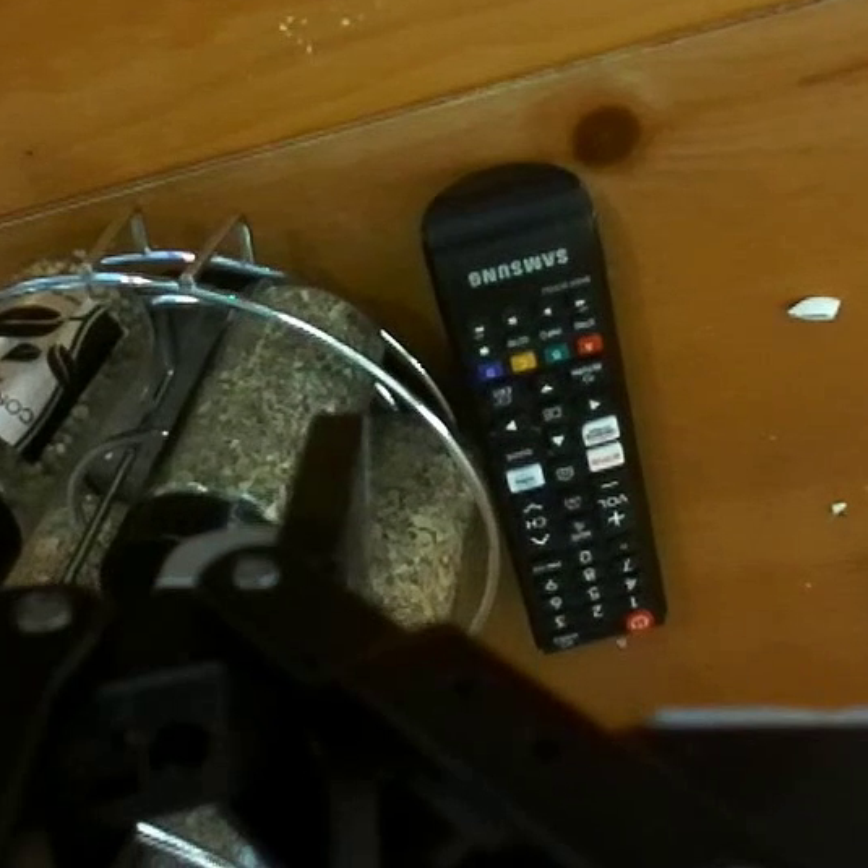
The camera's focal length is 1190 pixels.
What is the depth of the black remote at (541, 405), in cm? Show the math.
Physical size ~ 4.2 cm
Opposite edges: (473, 420), (626, 388)
Apparent size = sqrt((626 - 473)**2 + (420 - 388)**2) = 156 px
Depth = focal length * physical size / apparent size = 1190 * 4.2 / 156 = 32.0 cm
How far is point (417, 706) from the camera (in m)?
0.09
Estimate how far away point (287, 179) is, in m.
0.32
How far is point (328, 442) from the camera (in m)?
0.14
